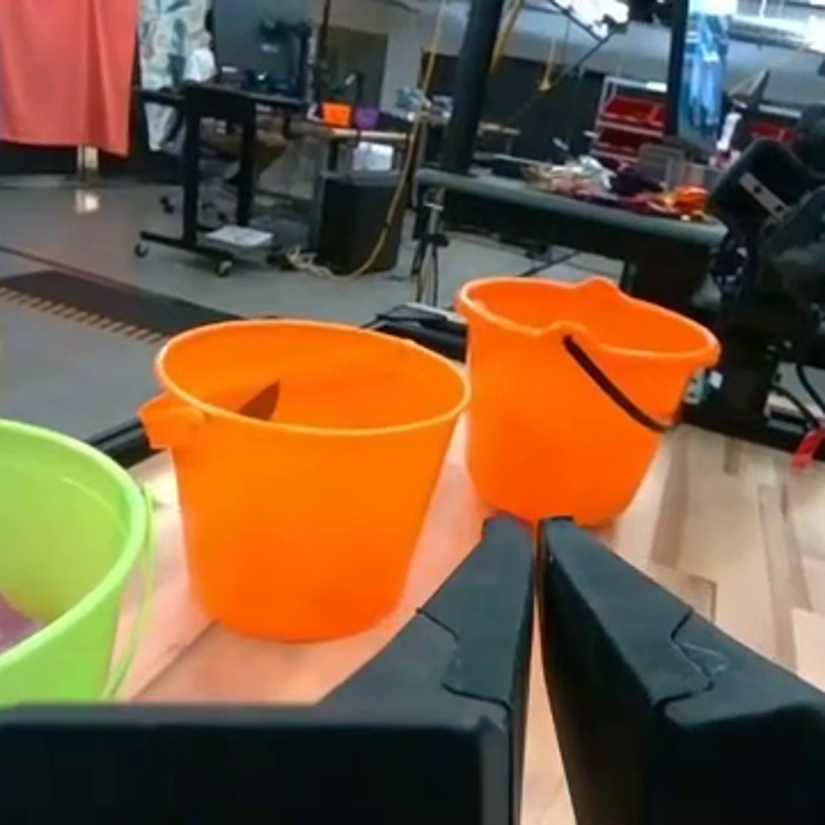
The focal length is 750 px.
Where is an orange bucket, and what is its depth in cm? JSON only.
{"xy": [315, 500], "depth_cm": 30.2}
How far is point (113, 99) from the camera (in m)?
4.870
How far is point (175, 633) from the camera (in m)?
0.336
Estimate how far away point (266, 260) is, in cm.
473.2
